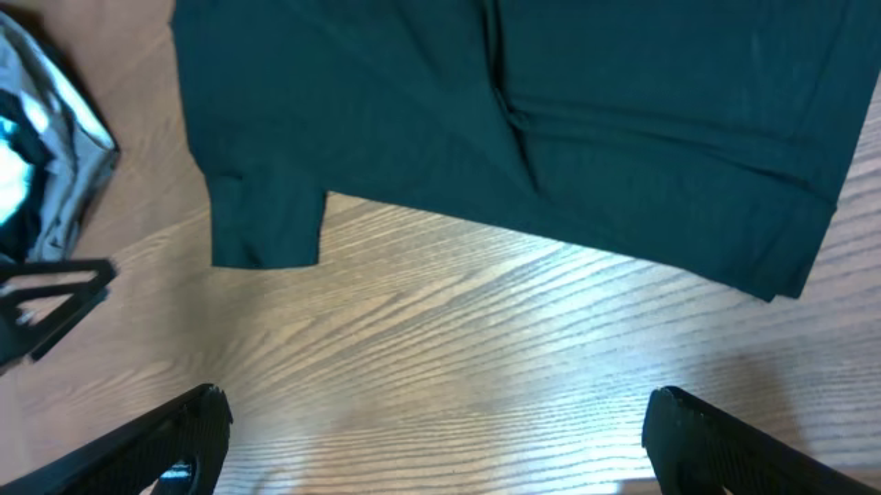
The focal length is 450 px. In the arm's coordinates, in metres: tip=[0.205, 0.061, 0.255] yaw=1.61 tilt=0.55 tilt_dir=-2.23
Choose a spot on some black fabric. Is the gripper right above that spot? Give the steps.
Black fabric: pixel (631, 128)
Where the gripper would land: (588, 263)
Error right in the picture ≈ 0.026 m
Error up in the picture ≈ 0.098 m
Picture right, in the arm's axes = (cos(yaw), sin(yaw)) = (cos(1.61), sin(1.61)) = (-0.039, 0.999)
Picture up, in the arm's axes = (-sin(yaw), cos(yaw)) = (-0.999, -0.039)
Move = error right × picture right + error up × picture up = 0.026 × (-0.039, 0.999) + 0.098 × (-0.999, -0.039) = (-0.099, 0.022) m
Goal = tip + move = (0.205, 0.061) + (-0.099, 0.022) = (0.106, 0.083) m
Distance to move = √((-0.099)² + 0.022²) = 0.101 m
Lined up (within 0.02 m)? 0.101 ≥ 0.02, so no
